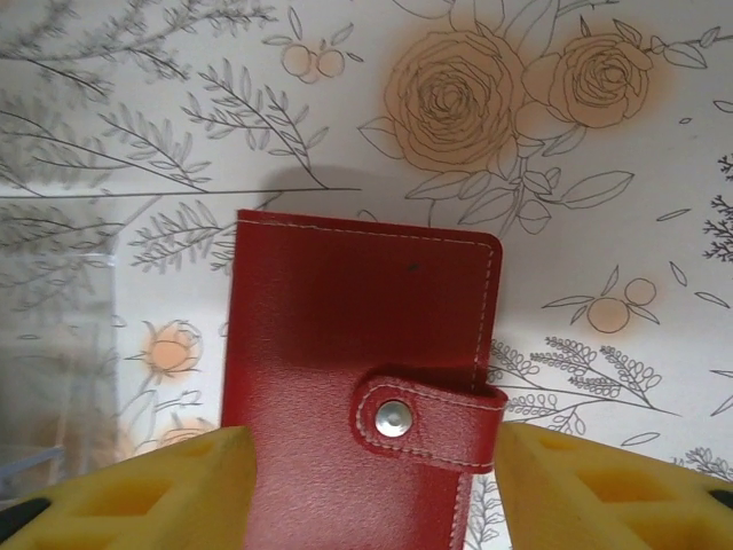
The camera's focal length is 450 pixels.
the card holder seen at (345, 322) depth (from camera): 0.12 m.
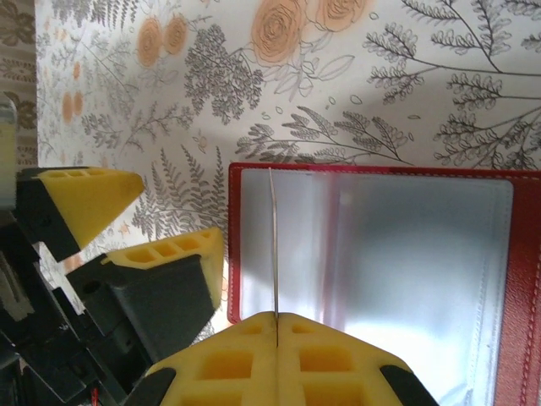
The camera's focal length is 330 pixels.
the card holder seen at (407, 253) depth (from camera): 0.14 m.
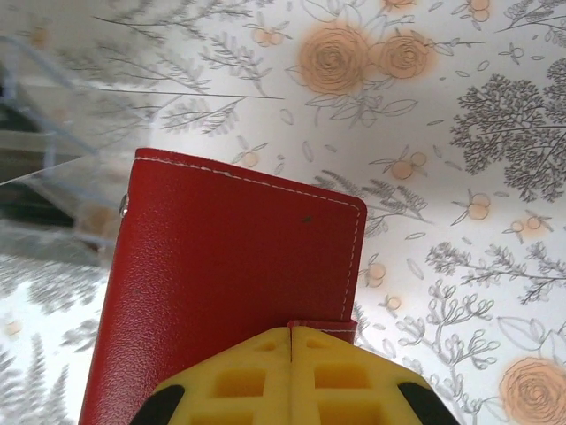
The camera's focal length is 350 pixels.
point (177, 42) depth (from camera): 0.22 m.
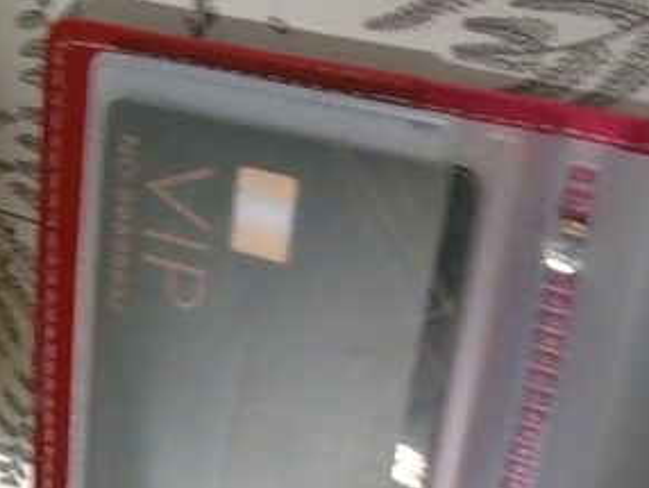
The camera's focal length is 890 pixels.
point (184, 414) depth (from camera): 0.13 m.
